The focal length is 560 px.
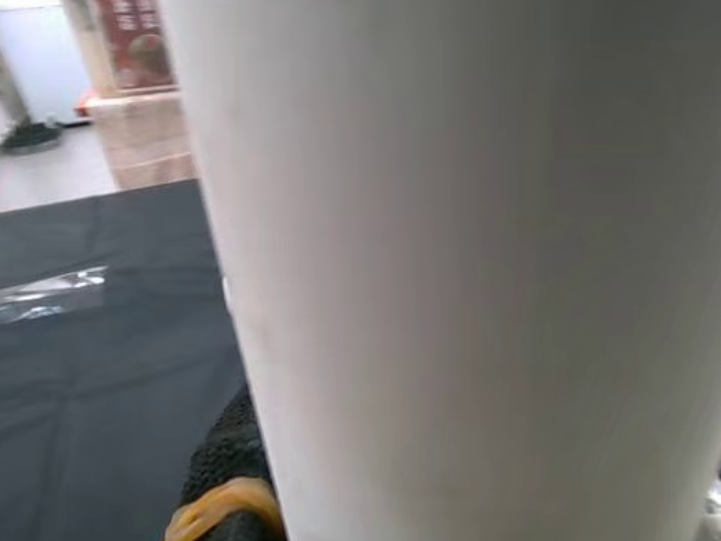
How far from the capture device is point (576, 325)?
0.046 m

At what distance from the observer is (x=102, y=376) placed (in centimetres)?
36.8

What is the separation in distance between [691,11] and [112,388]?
1.234ft

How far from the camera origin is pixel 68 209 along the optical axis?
63.0 centimetres

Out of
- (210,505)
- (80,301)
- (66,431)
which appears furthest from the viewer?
(80,301)

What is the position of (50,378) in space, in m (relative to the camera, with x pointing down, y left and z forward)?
(0.070, 0.199, 0.370)

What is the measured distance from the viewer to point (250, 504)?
0.210 ft

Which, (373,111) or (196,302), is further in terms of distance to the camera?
(196,302)

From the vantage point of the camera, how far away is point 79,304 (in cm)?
44.6

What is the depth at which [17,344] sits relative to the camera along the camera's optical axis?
407 mm

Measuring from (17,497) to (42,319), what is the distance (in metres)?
0.172

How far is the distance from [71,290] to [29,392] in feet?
0.410

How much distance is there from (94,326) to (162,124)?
27.35 inches

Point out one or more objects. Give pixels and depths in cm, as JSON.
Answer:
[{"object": "leg", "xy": [500, 271], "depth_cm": 4.4}]

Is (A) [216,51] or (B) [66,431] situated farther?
(B) [66,431]

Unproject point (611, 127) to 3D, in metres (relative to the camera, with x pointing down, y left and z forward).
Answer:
(-0.010, -0.018, 0.039)

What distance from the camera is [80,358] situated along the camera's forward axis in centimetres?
38.6

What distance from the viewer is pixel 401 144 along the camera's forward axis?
4.2cm
